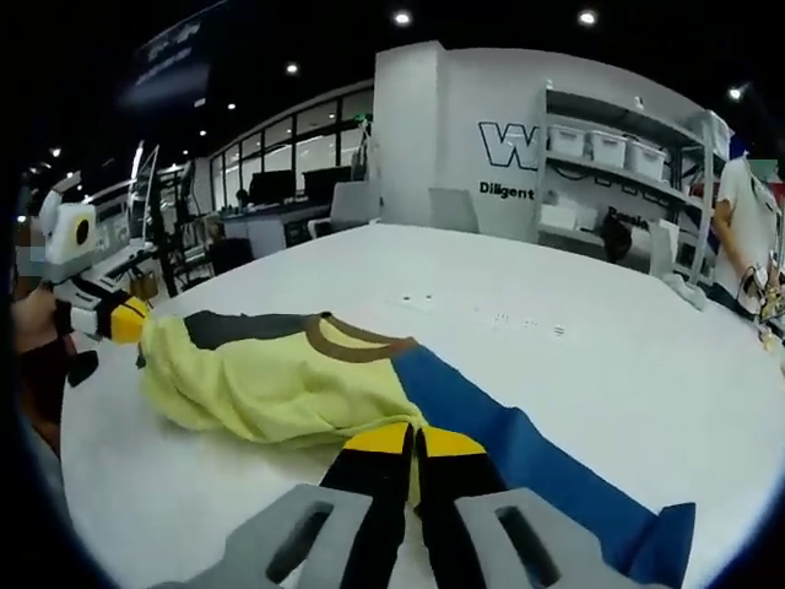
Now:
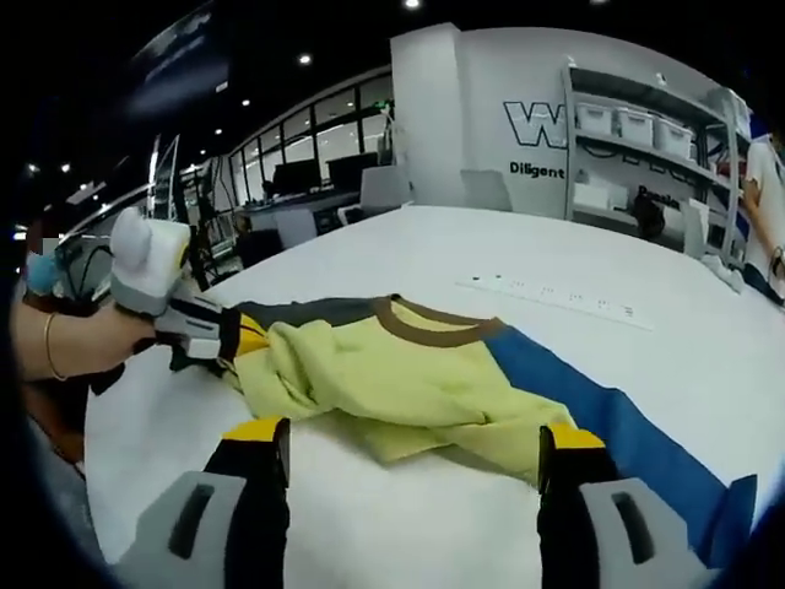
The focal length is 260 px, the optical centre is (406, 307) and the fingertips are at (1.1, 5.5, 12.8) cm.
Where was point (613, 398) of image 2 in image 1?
[512, 417]
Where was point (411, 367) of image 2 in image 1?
[322, 378]
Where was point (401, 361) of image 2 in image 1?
[316, 372]
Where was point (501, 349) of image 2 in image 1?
[405, 365]
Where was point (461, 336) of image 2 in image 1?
[373, 353]
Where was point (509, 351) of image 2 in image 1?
[412, 368]
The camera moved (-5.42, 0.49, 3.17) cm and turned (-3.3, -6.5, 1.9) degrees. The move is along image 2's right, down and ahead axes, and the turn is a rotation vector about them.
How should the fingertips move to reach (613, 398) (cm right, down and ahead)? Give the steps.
Same point in image 1: (512, 417)
Lens distortion: too large to triangulate
Depth by eye ≈ 14.6 cm
Right of the camera ≈ 16.3 cm
Down from the camera ≈ 7.1 cm
Offset = (right, down, depth) - fingertips = (16.3, 7.1, 14.6) - (1.1, 5.5, 12.8) = (15.2, 1.6, 1.8) cm
Is that point where the fingertips would close? no
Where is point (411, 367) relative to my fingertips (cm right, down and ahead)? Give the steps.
Same point in image 1: (322, 378)
Lens distortion: too large to triangulate
Depth by eye ≈ 20.9 cm
Right of the camera = (x - centre x) * depth / focal length = (411 - 406) * 20.9 / 260 = 0.4 cm
Down from the camera = (y - centre y) * depth / focal length = (367 - 307) * 20.9 / 260 = 4.8 cm
Offset = (right, down, depth) - fingertips = (0.4, 4.8, 20.9) - (1.1, 5.5, 12.8) = (-0.7, -0.7, 8.1) cm
Is that point where the fingertips would close? no
